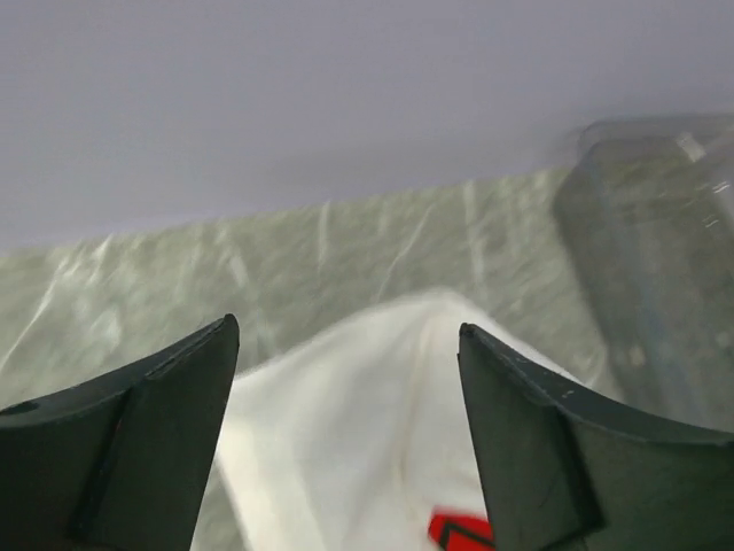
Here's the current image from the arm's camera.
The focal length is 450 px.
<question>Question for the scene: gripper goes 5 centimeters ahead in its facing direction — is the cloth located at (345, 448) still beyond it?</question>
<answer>no</answer>
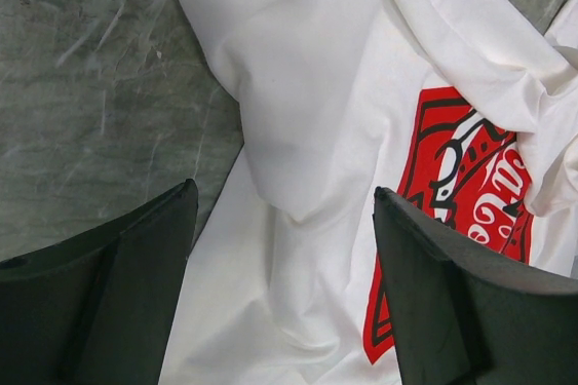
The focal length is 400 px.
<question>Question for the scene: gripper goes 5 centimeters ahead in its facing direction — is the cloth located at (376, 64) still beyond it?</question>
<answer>yes</answer>
